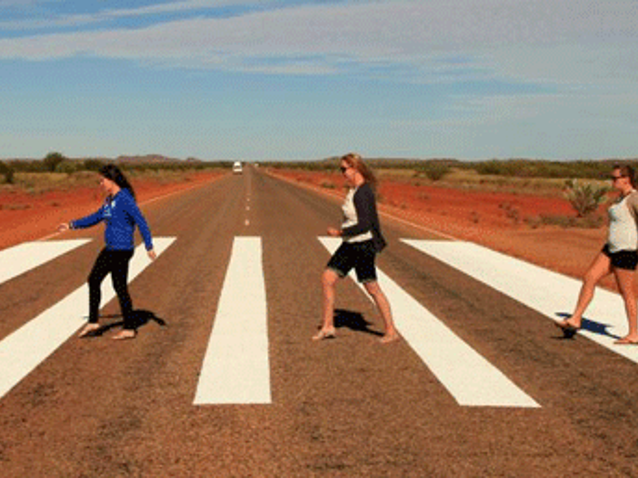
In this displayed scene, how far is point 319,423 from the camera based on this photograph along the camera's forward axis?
4.90 m

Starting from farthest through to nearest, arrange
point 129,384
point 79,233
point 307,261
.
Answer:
point 79,233
point 307,261
point 129,384

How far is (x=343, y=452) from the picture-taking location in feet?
14.4

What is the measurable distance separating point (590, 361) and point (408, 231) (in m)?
13.8

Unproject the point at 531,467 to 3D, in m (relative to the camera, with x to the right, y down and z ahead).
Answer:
(0.91, 0.99, 4.24)

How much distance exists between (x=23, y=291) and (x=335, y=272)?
4476 mm

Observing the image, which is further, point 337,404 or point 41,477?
point 337,404

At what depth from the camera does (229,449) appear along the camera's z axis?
440 cm

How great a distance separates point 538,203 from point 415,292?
104 ft

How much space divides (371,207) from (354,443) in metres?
2.70

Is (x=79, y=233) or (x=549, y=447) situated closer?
(x=549, y=447)

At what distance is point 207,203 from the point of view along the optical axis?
33.4 metres

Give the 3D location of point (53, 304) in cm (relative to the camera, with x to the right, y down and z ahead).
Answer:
(-265, 65, 930)

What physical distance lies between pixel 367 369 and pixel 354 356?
44cm

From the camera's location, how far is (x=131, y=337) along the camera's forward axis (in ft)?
24.1

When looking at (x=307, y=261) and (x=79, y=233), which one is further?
(x=79, y=233)

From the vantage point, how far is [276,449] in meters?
4.41

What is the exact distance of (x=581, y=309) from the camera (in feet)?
25.0

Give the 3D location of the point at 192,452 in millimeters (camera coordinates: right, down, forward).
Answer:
(-579, 973, 4314)

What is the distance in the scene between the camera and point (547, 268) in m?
13.8

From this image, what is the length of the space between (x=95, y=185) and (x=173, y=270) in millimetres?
50571

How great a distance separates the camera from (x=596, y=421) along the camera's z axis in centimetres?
511

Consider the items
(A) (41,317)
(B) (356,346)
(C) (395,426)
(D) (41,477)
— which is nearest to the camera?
(D) (41,477)
